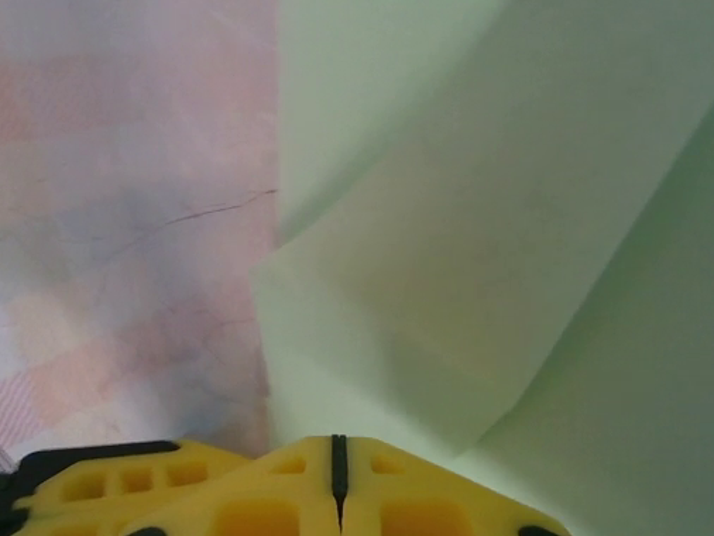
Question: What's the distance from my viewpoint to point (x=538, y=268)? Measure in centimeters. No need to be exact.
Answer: 8cm

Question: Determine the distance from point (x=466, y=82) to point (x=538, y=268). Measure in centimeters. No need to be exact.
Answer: 3cm

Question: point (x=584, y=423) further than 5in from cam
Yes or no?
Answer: no

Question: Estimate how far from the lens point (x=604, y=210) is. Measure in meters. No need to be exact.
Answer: 0.07m

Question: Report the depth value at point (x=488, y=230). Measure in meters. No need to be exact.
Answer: 0.08m

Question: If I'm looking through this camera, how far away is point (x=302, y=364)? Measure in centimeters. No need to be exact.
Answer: 12cm

